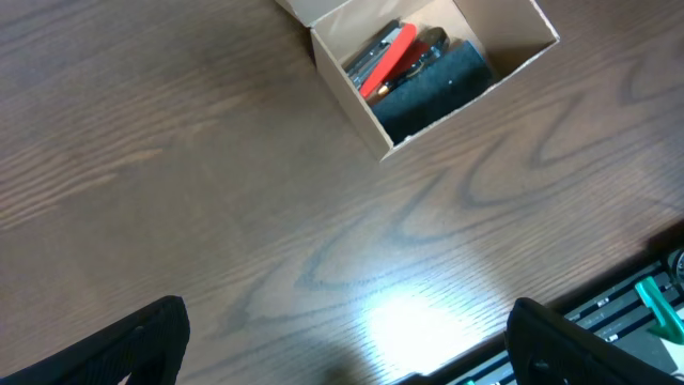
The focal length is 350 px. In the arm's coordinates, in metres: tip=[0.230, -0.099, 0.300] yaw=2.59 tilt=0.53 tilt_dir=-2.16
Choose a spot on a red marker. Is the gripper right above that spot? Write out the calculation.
Red marker: at (400, 46)
Going straight down, the gripper lands at: (336, 241)
Offset right in the picture ≈ 0.069 m
Offset up in the picture ≈ 0.223 m
Picture right, in the arm's axes = (cos(yaw), sin(yaw)) = (cos(2.59), sin(2.59)) = (-0.852, 0.524)
Picture up, in the arm's axes = (-sin(yaw), cos(yaw)) = (-0.524, -0.852)
Move = offset right × picture right + offset up × picture up = 0.069 × (-0.852, 0.524) + 0.223 × (-0.524, -0.852) = (-0.176, -0.154) m
Target = tip + move = (0.230, -0.099) + (-0.176, -0.154) = (0.054, -0.253) m
Length of the move = √((-0.176)² + (-0.154)²) = 0.234 m
Lined up (within 0.02 m)? 0.234 ≥ 0.02, so no
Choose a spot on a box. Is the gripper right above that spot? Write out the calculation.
Box: at (504, 26)
Going straight down, the gripper lands at: (336, 241)
Offset right in the picture ≈ 0.175 m
Offset up in the picture ≈ 0.233 m
Picture right, in the arm's axes = (cos(yaw), sin(yaw)) = (cos(2.59), sin(2.59)) = (-0.852, 0.524)
Picture up, in the arm's axes = (-sin(yaw), cos(yaw)) = (-0.524, -0.852)
Move = offset right × picture right + offset up × picture up = 0.175 × (-0.852, 0.524) + 0.233 × (-0.524, -0.852) = (-0.271, -0.107) m
Target = tip + move = (0.230, -0.099) + (-0.271, -0.107) = (-0.041, -0.206) m
Length of the move = √((-0.271)² + (-0.107)²) = 0.291 m
Lined up (within 0.02 m)? 0.291 ≥ 0.02, so no
